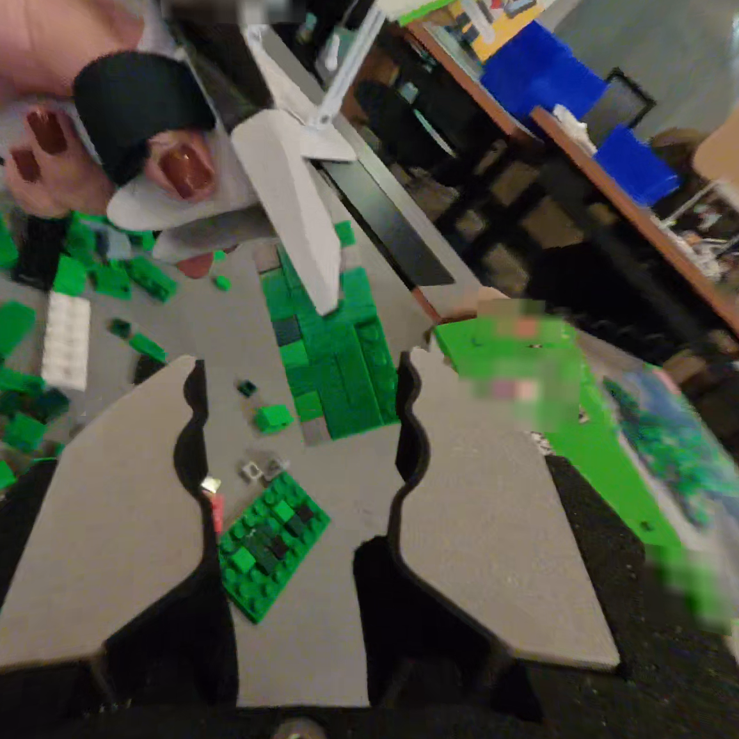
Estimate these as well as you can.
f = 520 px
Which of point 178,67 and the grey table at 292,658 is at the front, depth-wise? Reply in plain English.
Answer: That's point 178,67.
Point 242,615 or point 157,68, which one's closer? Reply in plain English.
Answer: Point 157,68 is closest.
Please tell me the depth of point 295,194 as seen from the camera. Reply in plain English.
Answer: I'd estimate 142 millimetres.
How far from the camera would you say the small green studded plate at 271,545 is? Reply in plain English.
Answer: Maybe 203 millimetres.
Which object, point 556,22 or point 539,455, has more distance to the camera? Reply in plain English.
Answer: Point 556,22 is more distant.
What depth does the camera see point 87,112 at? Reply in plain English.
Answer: Point 87,112 sits about 136 millimetres away.
